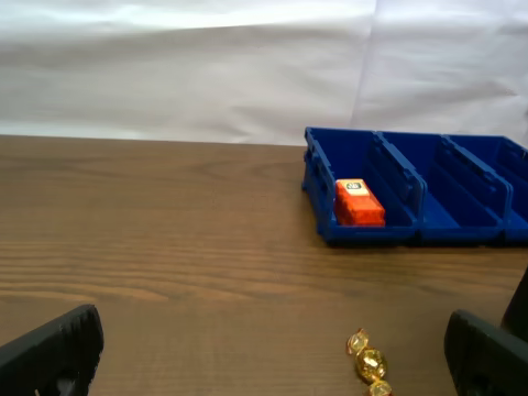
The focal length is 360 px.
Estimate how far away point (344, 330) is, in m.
0.302
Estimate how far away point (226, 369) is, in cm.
26.5
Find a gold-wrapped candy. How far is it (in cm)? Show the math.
Pixel: (370, 361)
Edges: (356, 371), (384, 358)
Span in pixels = √((384 − 356)² + (371 − 358)²) = 31 px
Actual span ≈ 2.4 cm
Depth = focal length × actual span / span in pixels = 360 × 2.4 / 31 = 27.9 cm
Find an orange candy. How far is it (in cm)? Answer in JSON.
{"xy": [358, 207], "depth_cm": 38.9}
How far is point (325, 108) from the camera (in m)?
0.593
